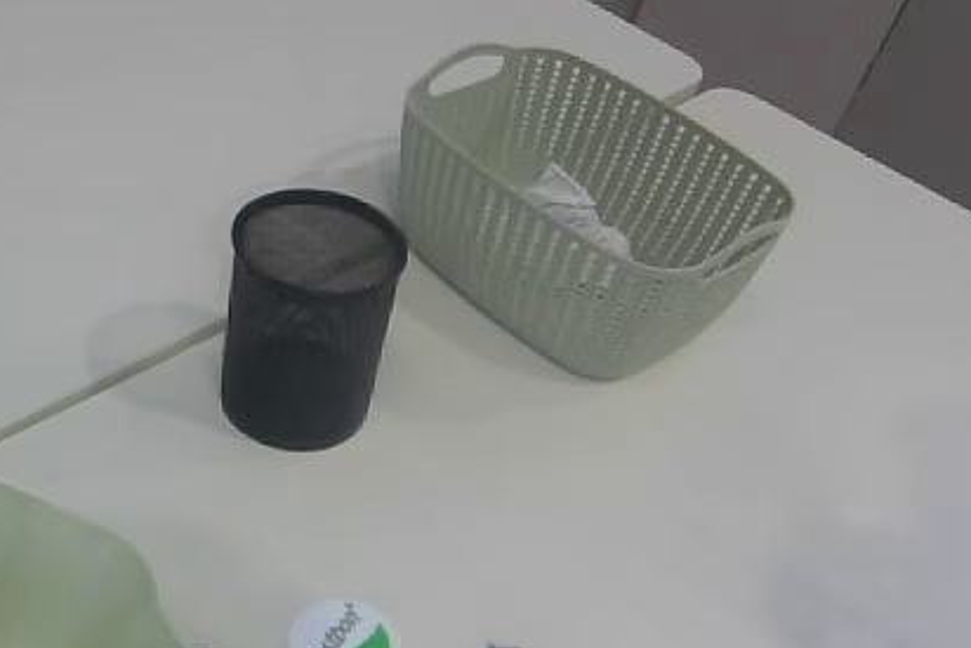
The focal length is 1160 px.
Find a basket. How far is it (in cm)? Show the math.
Position in the image: (698, 208)
Endpoints: (409, 98), (724, 308)
Size in pixels = √((724 - 409)² + (308 - 98)²) = 379 px
Real size ≈ 21.4 cm
Distance = focal length · real size / size in pixels = 1160 · 21.4 / 379 = 65.5 cm
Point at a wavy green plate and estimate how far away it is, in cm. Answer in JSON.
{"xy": [20, 620], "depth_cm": 46.7}
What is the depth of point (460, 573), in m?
0.55
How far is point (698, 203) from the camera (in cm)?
70.2
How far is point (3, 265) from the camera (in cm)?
65.8
